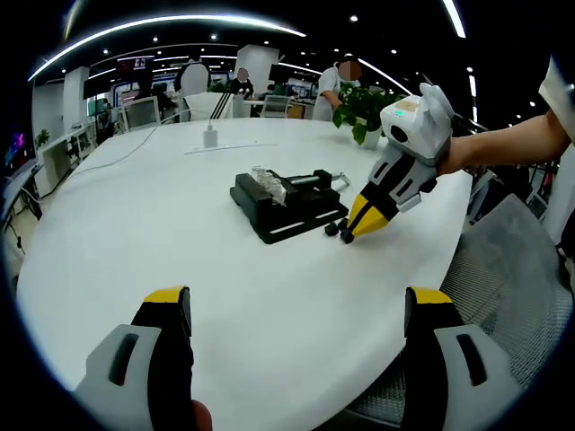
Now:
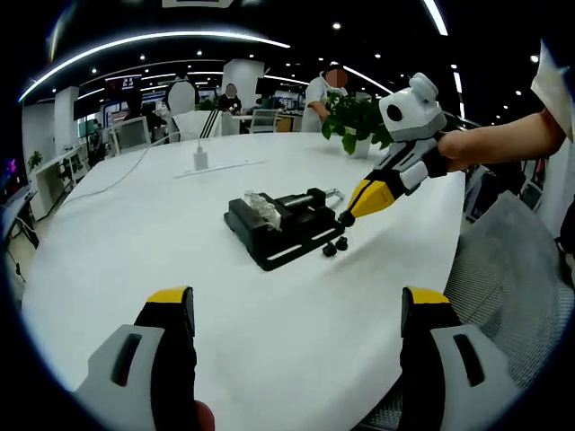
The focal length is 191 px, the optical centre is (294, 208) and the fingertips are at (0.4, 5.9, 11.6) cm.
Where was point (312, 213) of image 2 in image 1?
[317, 193]
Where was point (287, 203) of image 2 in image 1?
[293, 181]
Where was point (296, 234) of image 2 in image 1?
[299, 211]
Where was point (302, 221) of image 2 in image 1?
[307, 199]
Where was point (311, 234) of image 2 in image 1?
[315, 214]
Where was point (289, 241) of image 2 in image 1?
[293, 217]
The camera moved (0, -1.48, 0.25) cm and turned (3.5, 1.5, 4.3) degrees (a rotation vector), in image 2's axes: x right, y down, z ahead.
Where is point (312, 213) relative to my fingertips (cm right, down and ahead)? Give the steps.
Match in image 1: (317, 193)
Lens distortion: small
Without the rotation = (317, 193) rotated by (-3.5, -1.5, -4.3) degrees = (311, 203)
Parallax in y = 203 - 213 = -10 px
Pixels from centre = 203 - 208 = -5 px
Depth = (focal length * move down - pixels from centre * move ahead) / parallax = (191 * (-1.48) - (-5) * 0.25) / (-10) = (-282.68 - (-1.25)) / (-10) = -281.43 / (-10) = 28.1 cm
Right of the camera = (x - centre x) * depth / focal length = (312 - 294) * 28.1 / 191 = 2.6 cm
Down from the camera = (y - centre y) * depth / focal length = (213 - 208) * 28.1 / 191 = 0.7 cm
Offset = (right, down, depth) - fingertips = (2.6, 0.7, 28.1) - (0.4, 5.9, 11.6) = (2.2, -5.2, 16.5) cm
Between the fingers? no
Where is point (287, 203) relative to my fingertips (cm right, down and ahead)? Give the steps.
Match in image 1: (293, 181)
Lens distortion: small
Without the rotation = (293, 181) rotated by (-3.5, -1.5, -4.3) degrees = (286, 193)
Parallax in y = 193 - 203 = -10 px
Pixels from centre = 193 - 208 = -15 px
Depth = (focal length * move down - pixels from centre * move ahead) / parallax = (191 * (-1.48) - (-15) * 0.25) / (-10) = (-282.68 - (-3.75)) / (-10) = -278.93 / (-10) = 27.9 cm
Right of the camera = (x - centre x) * depth / focal length = (287 - 294) * 27.9 / 191 = -1.0 cm
Down from the camera = (y - centre y) * depth / focal length = (203 - 208) * 27.9 / 191 = -0.7 cm
Offset = (right, down, depth) - fingertips = (-1.0, -0.7, 27.9) - (0.4, 5.9, 11.6) = (-1.4, -6.6, 16.3) cm
Between the fingers? no
